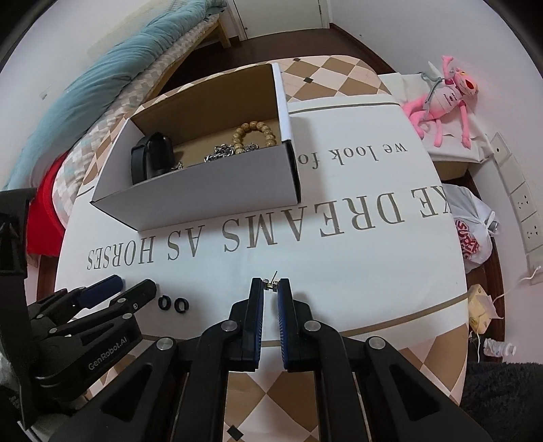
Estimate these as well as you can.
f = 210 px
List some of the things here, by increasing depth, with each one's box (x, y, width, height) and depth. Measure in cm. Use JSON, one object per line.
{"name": "black ring", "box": [158, 295, 13, 16], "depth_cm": 16.3}
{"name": "black watch", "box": [131, 132, 44, 53], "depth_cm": 18.8}
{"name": "white cardboard box", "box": [91, 64, 210, 167], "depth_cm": 20.0}
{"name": "wooden bead bracelet", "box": [233, 121, 44, 33], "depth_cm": 20.4}

